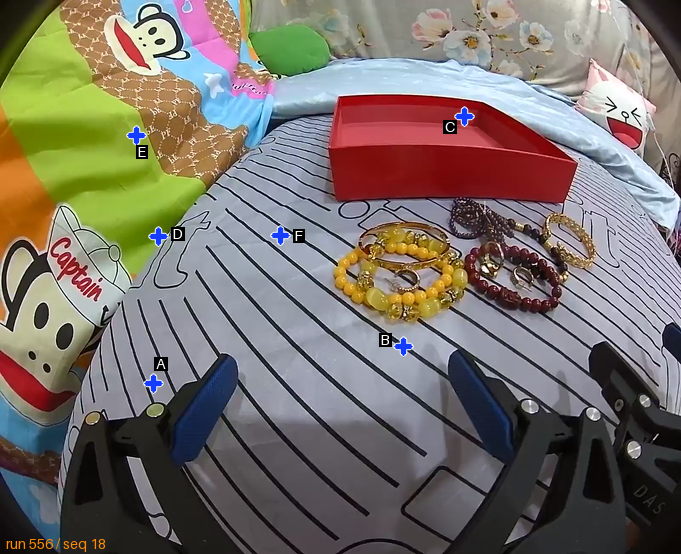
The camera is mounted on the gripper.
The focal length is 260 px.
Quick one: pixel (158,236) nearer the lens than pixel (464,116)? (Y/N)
Y

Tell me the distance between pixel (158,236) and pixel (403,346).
26.9cm

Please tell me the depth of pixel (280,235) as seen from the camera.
19.3cm

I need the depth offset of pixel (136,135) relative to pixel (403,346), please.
7.2cm

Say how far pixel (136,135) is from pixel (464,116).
46.7cm

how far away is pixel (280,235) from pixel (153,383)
13.9cm

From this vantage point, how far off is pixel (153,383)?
12.0cm

